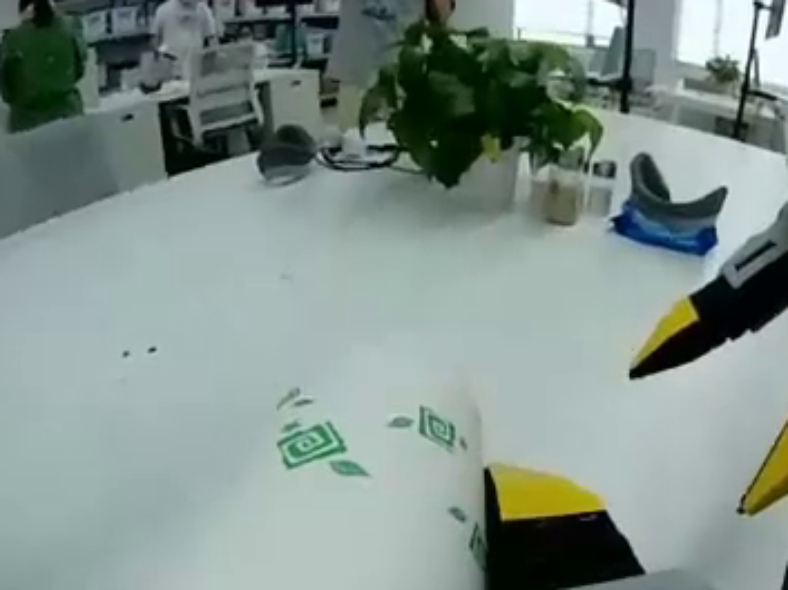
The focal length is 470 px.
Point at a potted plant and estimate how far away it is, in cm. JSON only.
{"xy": [463, 97], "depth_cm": 68.1}
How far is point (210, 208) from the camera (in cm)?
77.1
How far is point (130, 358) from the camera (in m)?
0.401
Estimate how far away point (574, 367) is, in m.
0.459
